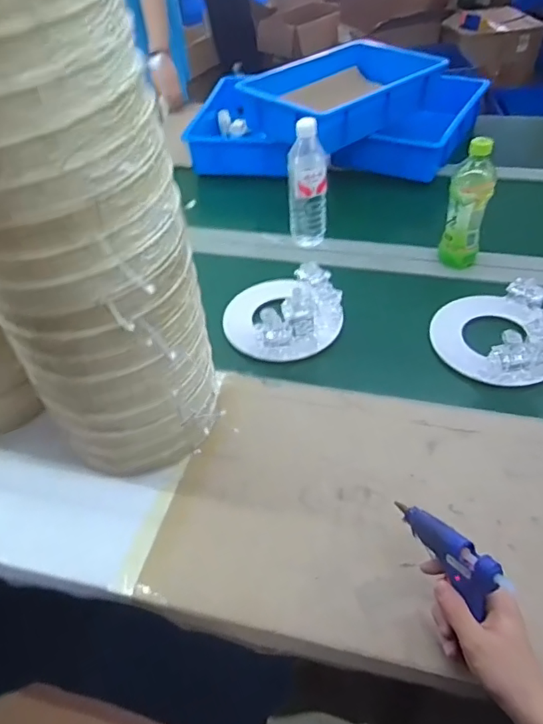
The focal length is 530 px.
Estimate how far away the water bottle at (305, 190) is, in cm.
96.2
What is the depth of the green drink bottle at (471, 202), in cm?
87.4
